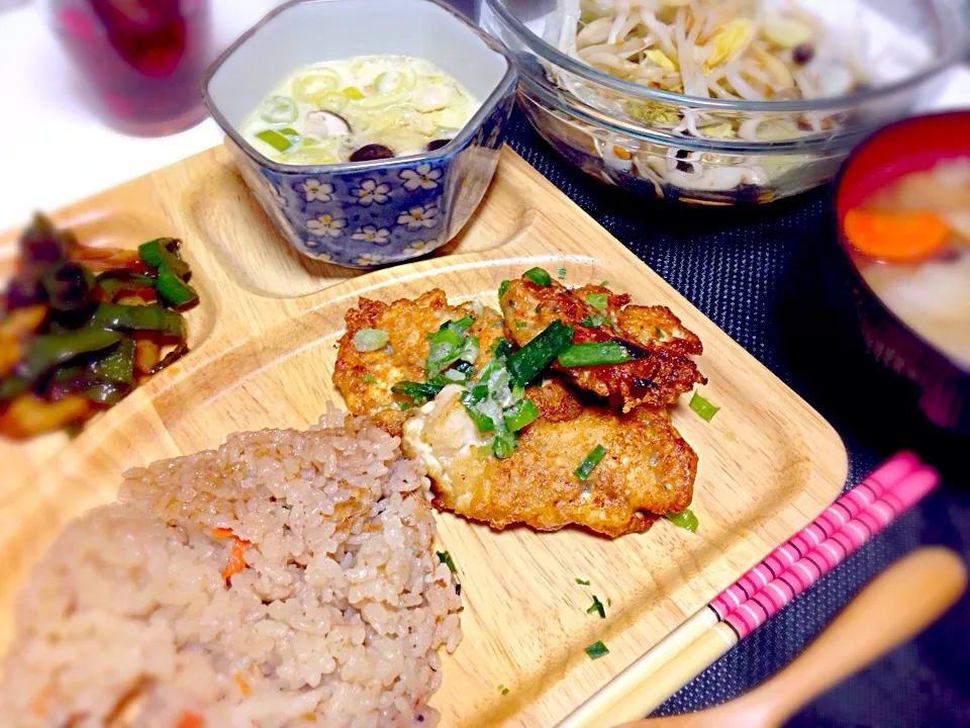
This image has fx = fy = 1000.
1. open gripper how much for the chopped green onion garnish seen at <593, 354>?
0.007 meters
2. farther from camera: the stir-fried green pepper seen at <138, 320> or the pink striped chopstick seen at <815, 533>?
the stir-fried green pepper
3. I'm curious how wide the stir-fried green pepper seen at <138, 320> is.
0.007 meters
4. Quick one: depth of the fried chicken patty seen at <553, 463>?
0.297 meters
5. Check which is bigger: the chopped green onion garnish seen at <593, 354> or the fried chicken patty seen at <553, 463>.
the fried chicken patty
